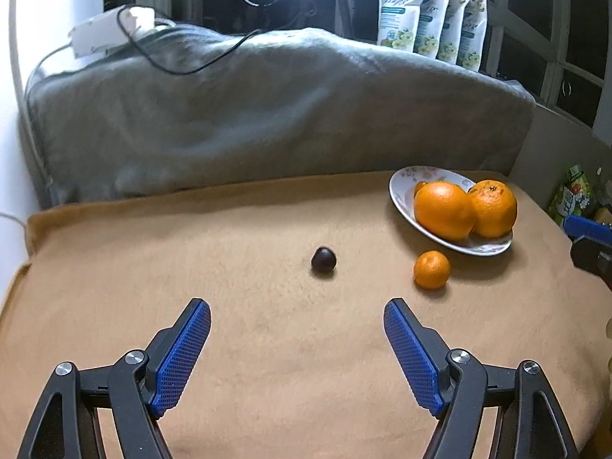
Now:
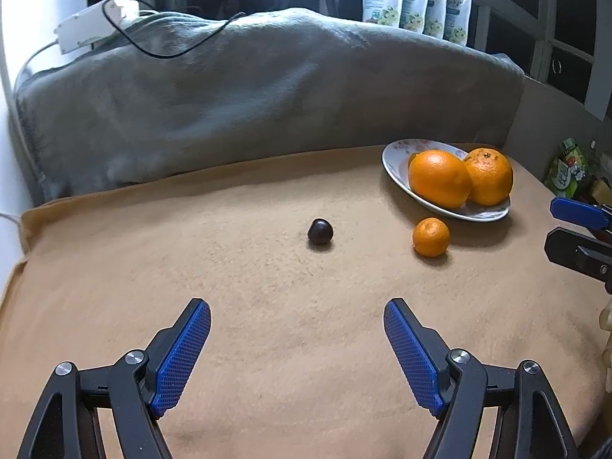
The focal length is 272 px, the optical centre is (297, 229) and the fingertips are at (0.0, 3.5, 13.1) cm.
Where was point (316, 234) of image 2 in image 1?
[319, 261]
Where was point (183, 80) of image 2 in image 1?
[196, 97]
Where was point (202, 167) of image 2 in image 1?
[209, 184]
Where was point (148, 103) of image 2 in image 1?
[160, 117]
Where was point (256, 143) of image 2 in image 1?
[264, 165]
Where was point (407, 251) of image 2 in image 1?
[407, 283]
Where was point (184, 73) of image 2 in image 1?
[197, 90]
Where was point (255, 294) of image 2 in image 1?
[257, 318]
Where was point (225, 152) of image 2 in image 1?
[233, 171]
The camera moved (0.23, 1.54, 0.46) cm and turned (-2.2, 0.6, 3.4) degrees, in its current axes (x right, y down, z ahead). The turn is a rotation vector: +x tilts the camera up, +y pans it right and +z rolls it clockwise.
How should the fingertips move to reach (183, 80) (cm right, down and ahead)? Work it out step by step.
In image 1: (196, 97)
Lens distortion: too large to triangulate
Depth by eye: about 23.8 cm
Right of the camera: about -12.1 cm
Down from the camera: about -15.8 cm
From the fingertips = (right, down, depth) - fingertips = (-12.1, -15.8, 23.8) - (0.0, 3.5, 13.1) = (-12.1, -19.3, 10.7) cm
Is that point where the fingertips would close? no
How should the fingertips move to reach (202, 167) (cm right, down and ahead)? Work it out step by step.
In image 1: (209, 184)
Lens distortion: too large to triangulate
Depth by eye: about 30.8 cm
Right of the camera: about -11.5 cm
Down from the camera: about -7.5 cm
From the fingertips = (right, down, depth) - fingertips = (-11.5, -7.5, 30.8) - (0.0, 3.5, 13.1) = (-11.5, -11.0, 17.7) cm
Is that point where the fingertips would close? no
